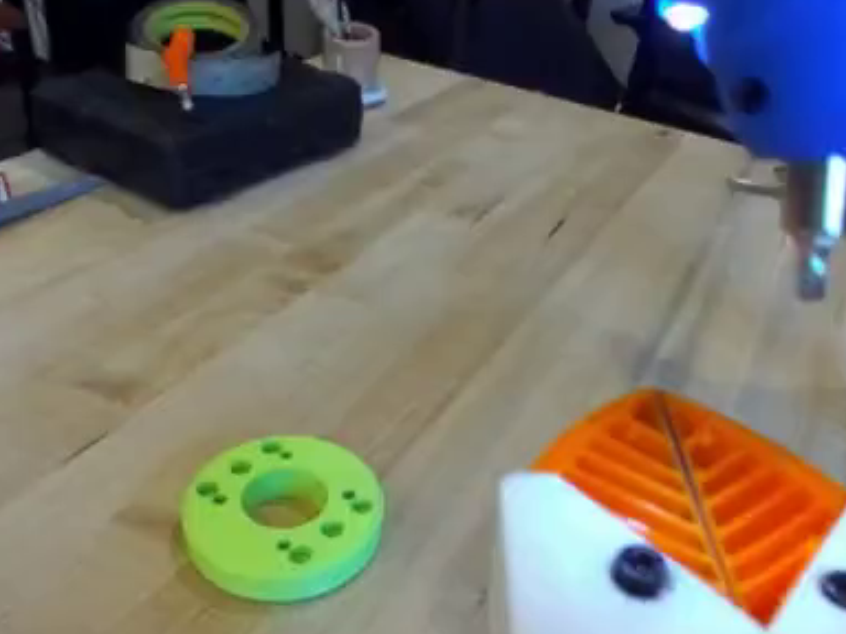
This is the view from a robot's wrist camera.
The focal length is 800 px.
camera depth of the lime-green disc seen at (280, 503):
376 millimeters
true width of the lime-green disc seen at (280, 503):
86 millimeters
